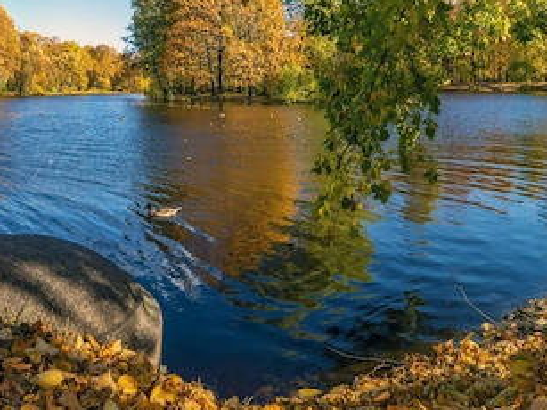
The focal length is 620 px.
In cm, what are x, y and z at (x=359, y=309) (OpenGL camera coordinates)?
(120, -146, -875)

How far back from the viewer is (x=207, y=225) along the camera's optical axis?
43.7 feet

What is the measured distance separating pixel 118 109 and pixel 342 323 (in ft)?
151

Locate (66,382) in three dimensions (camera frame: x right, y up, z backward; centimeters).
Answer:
(-137, -117, -407)

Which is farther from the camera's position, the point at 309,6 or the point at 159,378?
the point at 309,6

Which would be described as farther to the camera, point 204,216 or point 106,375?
point 204,216

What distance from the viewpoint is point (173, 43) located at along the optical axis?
55478 millimetres

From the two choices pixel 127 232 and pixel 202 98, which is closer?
pixel 127 232

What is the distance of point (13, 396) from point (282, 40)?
189ft

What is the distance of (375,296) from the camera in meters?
9.21

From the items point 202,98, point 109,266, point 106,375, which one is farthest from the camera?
point 202,98

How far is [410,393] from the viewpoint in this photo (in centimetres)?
464

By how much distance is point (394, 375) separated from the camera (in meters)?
5.91

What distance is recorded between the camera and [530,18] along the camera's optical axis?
10.1 metres

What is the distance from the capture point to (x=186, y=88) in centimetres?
6751

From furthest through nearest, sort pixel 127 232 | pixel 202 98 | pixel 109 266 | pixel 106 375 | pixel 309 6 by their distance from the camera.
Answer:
pixel 202 98, pixel 127 232, pixel 309 6, pixel 109 266, pixel 106 375

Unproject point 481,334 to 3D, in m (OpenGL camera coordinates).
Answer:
(2.51, -1.55, -7.57)

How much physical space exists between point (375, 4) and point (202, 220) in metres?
11.7

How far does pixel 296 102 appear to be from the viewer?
184ft

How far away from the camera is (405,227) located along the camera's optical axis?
42.3 ft

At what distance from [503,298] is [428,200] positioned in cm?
630

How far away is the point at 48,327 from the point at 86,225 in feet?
28.0

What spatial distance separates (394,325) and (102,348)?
14.6ft
